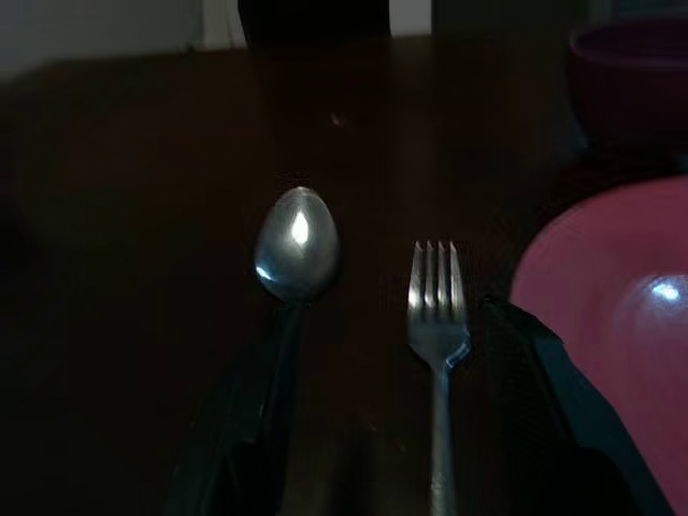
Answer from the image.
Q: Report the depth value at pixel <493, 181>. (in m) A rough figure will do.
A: 0.26 meters.
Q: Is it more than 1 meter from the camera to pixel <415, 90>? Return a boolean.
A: False
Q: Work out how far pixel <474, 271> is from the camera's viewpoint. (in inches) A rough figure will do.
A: 8 inches.
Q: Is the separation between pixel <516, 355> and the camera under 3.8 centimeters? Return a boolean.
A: False
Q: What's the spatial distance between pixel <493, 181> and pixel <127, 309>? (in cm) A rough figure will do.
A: 21 centimeters.
